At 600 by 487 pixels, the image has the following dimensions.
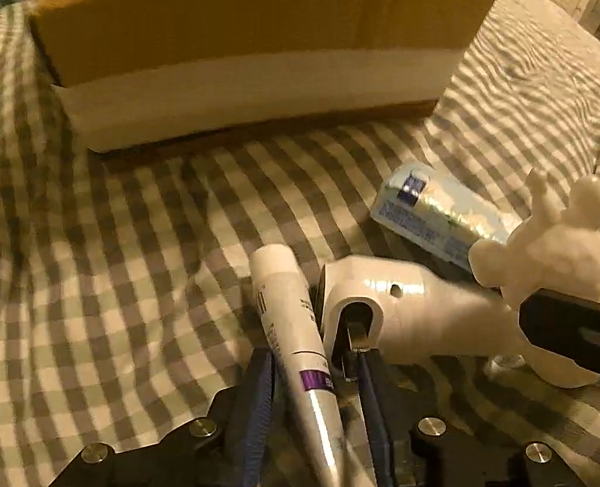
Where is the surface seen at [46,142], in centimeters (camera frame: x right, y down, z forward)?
(-15.9, -6.6, 18.1)

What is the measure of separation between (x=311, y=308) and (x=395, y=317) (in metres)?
0.031

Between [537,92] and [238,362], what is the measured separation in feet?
0.940

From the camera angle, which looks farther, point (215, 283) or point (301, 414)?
point (215, 283)

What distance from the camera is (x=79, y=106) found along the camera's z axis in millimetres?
130

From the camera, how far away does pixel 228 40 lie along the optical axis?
13.5 centimetres

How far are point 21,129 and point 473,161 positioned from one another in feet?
0.930

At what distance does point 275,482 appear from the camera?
0.363ft

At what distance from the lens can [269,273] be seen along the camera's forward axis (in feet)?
0.446

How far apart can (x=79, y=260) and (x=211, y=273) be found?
0.072m

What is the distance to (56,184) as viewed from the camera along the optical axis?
0.573ft

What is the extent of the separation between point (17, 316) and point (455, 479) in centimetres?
19.0

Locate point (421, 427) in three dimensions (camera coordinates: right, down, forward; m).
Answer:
(0.029, 0.044, 0.075)

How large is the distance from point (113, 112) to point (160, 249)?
69 millimetres

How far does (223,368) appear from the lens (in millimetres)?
136

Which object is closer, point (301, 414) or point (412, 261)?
point (301, 414)

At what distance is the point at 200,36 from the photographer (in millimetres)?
128

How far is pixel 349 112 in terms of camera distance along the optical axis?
0.195m

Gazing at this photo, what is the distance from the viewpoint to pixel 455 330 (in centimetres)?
12.2

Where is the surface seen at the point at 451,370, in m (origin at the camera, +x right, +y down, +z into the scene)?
(0.062, 0.052, 0.133)

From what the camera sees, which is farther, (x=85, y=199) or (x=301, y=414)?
(x=85, y=199)
